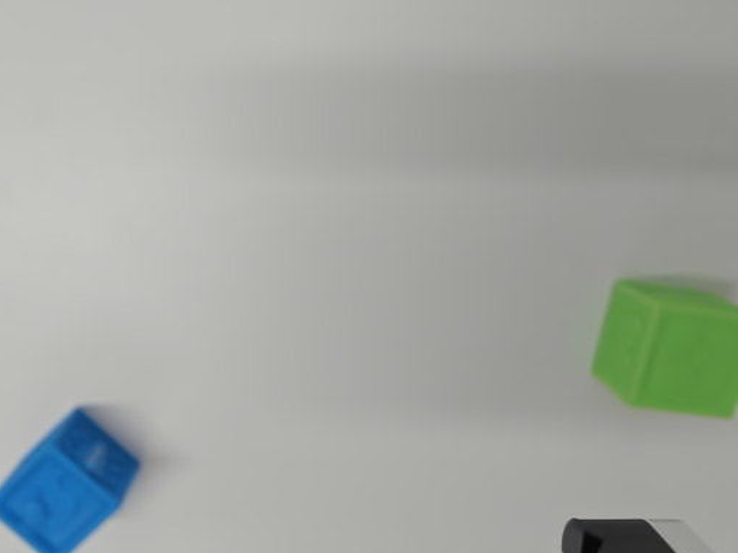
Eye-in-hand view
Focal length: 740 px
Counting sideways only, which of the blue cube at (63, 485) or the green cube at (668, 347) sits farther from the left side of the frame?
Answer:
the green cube
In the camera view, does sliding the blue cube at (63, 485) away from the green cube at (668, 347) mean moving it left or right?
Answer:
left
